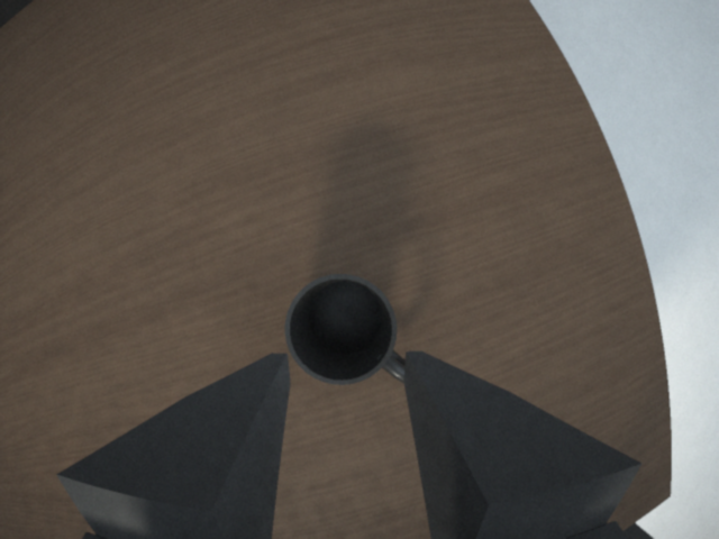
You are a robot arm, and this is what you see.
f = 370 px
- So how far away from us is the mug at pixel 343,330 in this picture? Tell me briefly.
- Roughly 311 mm from the viewpoint.
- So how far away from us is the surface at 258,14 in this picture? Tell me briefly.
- Roughly 329 mm from the viewpoint.
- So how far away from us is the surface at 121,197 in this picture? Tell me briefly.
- Roughly 319 mm from the viewpoint.
